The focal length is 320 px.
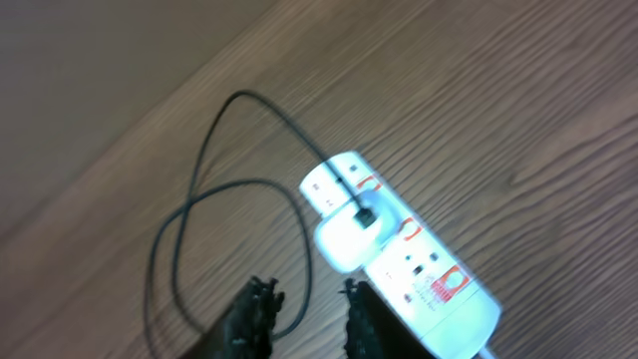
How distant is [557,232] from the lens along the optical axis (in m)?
0.272

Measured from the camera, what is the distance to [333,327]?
30.4 centimetres

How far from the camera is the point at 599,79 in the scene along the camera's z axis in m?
0.297

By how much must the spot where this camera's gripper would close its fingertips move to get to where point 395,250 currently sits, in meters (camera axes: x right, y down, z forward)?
(0.069, 0.028, 0.186)

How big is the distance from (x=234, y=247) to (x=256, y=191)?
0.218 ft

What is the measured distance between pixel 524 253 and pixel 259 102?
325mm

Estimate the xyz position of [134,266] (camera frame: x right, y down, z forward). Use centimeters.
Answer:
(-22.3, 10.8, 39.3)

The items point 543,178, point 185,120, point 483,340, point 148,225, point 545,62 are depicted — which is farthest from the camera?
point 185,120

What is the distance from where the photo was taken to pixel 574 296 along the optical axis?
257mm

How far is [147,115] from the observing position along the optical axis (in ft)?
1.520

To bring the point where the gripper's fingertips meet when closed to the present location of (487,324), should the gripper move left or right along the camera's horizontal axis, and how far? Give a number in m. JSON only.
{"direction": "right", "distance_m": 0.132}

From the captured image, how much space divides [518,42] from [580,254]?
214mm

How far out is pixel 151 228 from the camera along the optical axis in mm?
402

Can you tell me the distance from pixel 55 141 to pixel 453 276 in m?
0.499

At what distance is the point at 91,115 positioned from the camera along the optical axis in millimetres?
423

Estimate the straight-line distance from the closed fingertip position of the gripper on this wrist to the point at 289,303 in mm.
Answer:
247

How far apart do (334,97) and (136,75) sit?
263mm

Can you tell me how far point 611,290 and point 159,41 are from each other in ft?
1.719

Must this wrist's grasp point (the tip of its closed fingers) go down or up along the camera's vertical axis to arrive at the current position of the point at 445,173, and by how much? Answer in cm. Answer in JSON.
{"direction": "up", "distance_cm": 4.0}

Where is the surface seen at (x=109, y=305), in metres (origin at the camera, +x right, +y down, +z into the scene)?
(-0.251, 0.154, 0.388)

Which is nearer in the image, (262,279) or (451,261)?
(451,261)

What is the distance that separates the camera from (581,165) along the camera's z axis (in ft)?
0.924

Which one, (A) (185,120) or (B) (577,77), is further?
(A) (185,120)

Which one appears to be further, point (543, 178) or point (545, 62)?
point (545, 62)

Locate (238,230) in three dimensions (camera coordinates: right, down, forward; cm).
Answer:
(-8.7, 5.9, 36.4)

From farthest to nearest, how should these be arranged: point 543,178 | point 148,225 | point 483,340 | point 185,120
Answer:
1. point 185,120
2. point 148,225
3. point 543,178
4. point 483,340

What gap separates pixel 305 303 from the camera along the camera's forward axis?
12.51 inches
